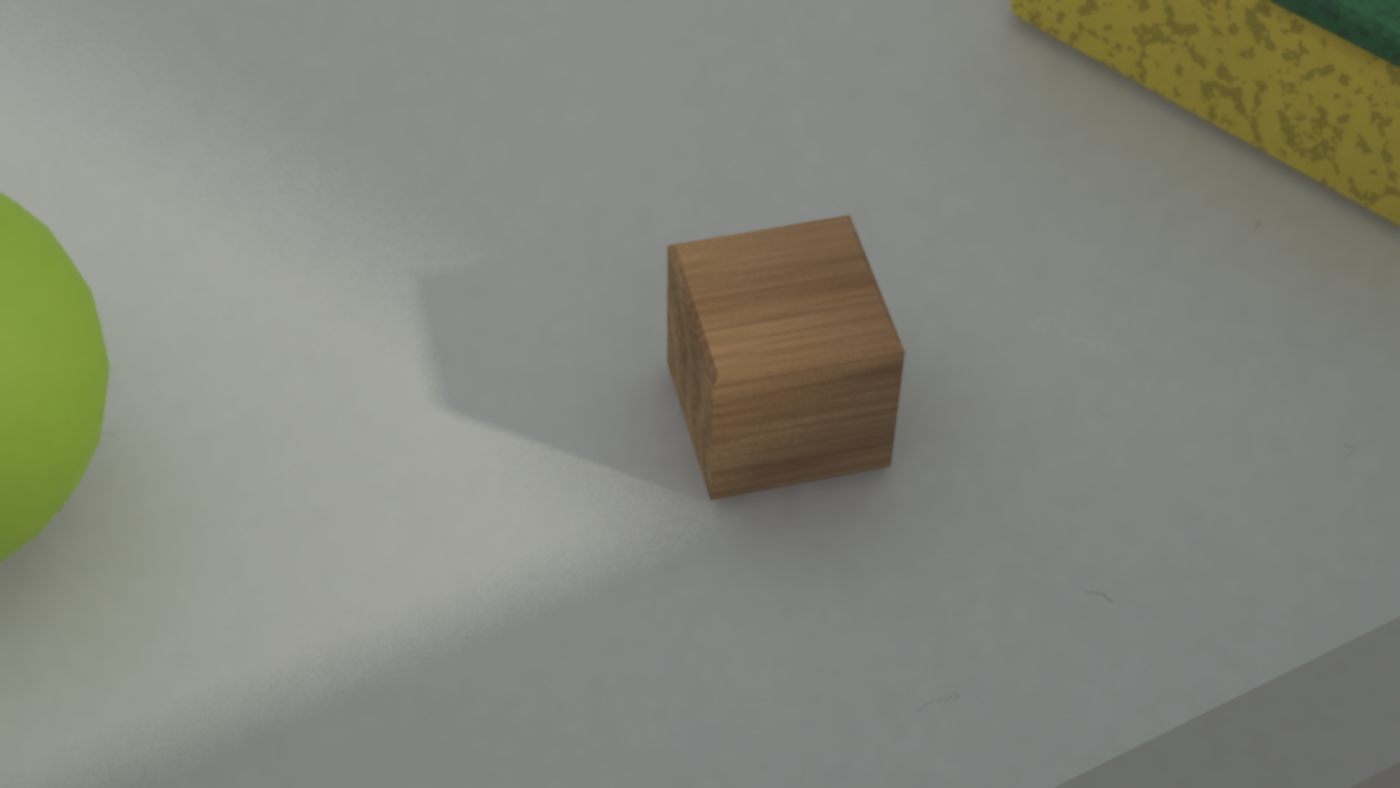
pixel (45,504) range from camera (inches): 12.5
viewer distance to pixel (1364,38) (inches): 14.4
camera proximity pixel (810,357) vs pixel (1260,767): pixel (1260,767)
